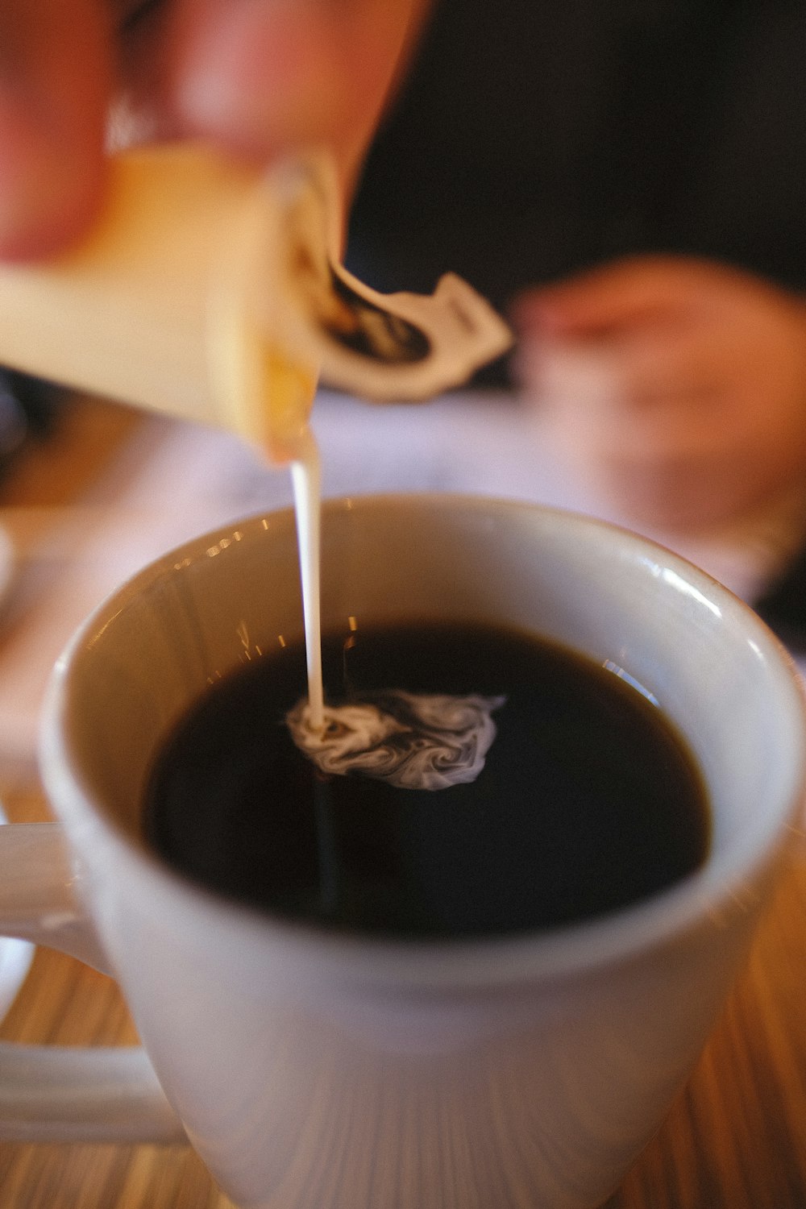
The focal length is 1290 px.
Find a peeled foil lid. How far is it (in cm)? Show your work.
Location: (367, 316)
Edge pixels: (271, 183), (459, 384)
Size in pixels = √((459 − 271)² + (384 − 183)²) = 275 px
Actual size ≈ 3.2 cm
Distance from the camera = focal length × actual size ÷ size in pixels = 1290 × 3.2 ÷ 275 = 15.0 cm
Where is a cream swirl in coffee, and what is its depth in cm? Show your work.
Location: (401, 737)
Edge pixels: (292, 737), (493, 737)
Size in pixels = 493 − 292 = 201 px
Actual size ≈ 2.8 cm
Distance from the camera = focal length × actual size ÷ size in pixels = 1290 × 2.8 ÷ 201 = 18.0 cm
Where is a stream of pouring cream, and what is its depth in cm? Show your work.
Location: (309, 562)
Edge pixels: (305, 427), (317, 729)
Size in pixels = √((317 − 305)² + (729 − 427)²) = 302 px
Actual size ≈ 3.9 cm
Distance from the camera = focal length × actual size ÷ size in pixels = 1290 × 3.9 ÷ 302 = 16.7 cm
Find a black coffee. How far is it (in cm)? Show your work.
Location: (440, 848)
Edge pixels: (150, 795), (701, 795)
Size in pixels = 701 − 150 = 551 px
Actual size ≈ 7.1 cm
Distance from the camera = focal length × actual size ÷ size in pixels = 1290 × 7.1 ÷ 551 = 16.6 cm
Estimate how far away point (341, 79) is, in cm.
16.6
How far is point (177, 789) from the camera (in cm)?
16.4
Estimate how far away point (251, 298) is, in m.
0.14
